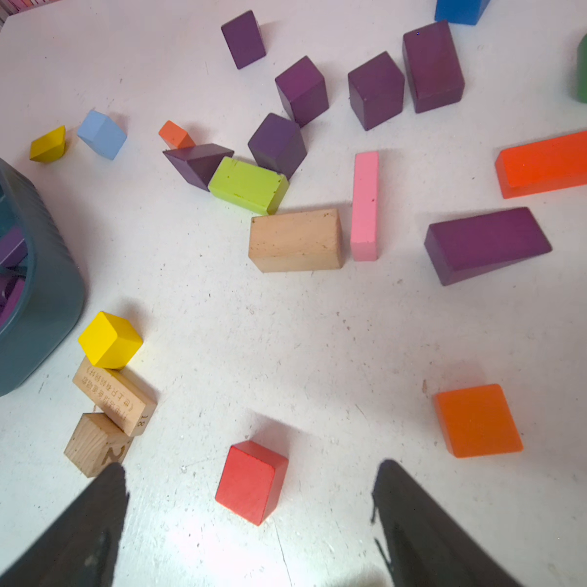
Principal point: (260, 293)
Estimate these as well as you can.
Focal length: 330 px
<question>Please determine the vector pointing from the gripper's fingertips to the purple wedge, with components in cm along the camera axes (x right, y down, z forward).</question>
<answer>(13.6, -7.7, 9.4)</answer>
